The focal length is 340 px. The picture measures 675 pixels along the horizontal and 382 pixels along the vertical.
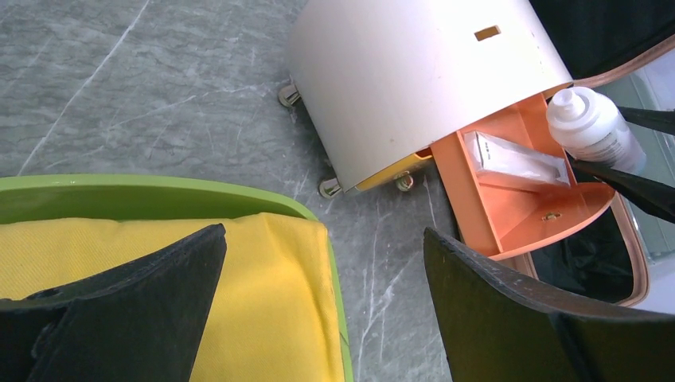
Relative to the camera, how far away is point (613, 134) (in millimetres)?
260

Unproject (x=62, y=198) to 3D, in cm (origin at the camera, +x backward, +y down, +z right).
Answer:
(-21.9, 0.3, -17.7)

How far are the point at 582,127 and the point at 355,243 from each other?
0.263 meters

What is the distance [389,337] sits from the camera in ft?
1.369

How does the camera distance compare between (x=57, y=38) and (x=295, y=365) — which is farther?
(x=57, y=38)

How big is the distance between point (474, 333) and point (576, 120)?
23.8cm

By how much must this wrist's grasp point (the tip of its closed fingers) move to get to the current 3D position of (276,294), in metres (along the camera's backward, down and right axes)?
(-0.123, 0.063, -0.041)

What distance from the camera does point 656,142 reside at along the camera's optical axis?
2.152ft

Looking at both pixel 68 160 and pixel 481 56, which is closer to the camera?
pixel 481 56

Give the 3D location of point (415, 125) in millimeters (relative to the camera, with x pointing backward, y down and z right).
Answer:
(-266, -53, 61)

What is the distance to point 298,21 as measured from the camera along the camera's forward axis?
1.062ft

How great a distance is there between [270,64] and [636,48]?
656 mm

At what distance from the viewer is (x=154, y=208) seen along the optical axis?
26.2 cm

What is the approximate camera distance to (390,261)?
1.489 ft

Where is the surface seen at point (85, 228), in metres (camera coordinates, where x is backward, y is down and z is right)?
(-0.210, 0.022, -0.155)

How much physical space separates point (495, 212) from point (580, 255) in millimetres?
545

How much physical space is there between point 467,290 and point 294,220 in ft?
0.675

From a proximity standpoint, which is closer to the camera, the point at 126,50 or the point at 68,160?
the point at 68,160

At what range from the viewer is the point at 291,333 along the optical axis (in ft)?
0.878

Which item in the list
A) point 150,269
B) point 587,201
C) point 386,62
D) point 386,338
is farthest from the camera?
point 386,338

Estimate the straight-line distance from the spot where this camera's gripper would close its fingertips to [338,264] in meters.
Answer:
0.268

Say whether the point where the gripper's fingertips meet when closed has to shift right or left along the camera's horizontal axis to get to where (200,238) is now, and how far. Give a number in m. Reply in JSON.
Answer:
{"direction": "left", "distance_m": 0.043}

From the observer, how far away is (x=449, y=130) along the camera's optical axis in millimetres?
254

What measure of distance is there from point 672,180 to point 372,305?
645 millimetres

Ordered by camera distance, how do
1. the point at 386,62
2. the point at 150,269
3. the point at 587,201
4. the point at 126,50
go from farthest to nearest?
the point at 126,50, the point at 587,201, the point at 386,62, the point at 150,269

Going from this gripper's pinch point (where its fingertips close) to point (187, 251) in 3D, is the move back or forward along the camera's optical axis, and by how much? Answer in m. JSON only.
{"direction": "back", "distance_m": 0.037}

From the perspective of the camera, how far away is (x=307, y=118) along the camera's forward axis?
448 millimetres
